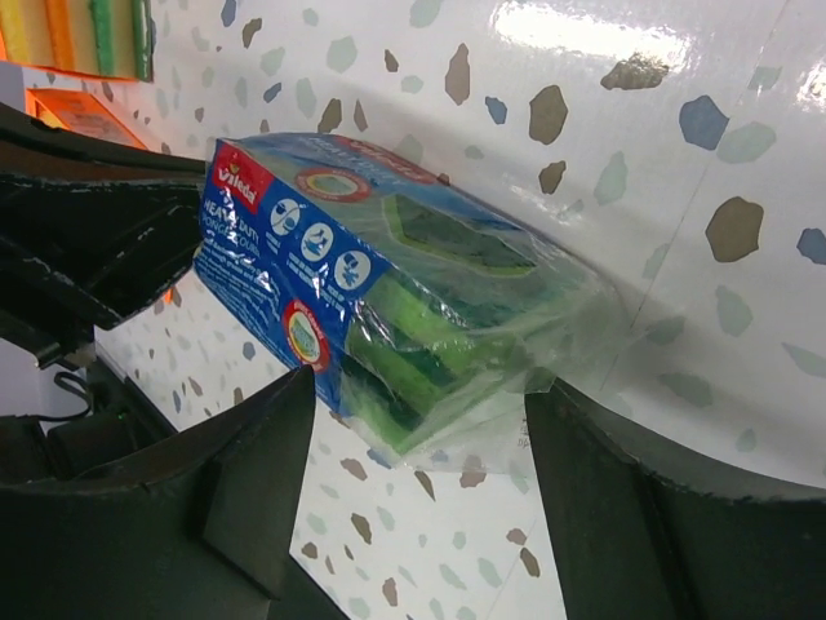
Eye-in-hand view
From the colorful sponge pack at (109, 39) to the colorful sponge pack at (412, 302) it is 13 inches.
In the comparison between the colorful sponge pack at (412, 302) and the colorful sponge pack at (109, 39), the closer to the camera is the colorful sponge pack at (412, 302).
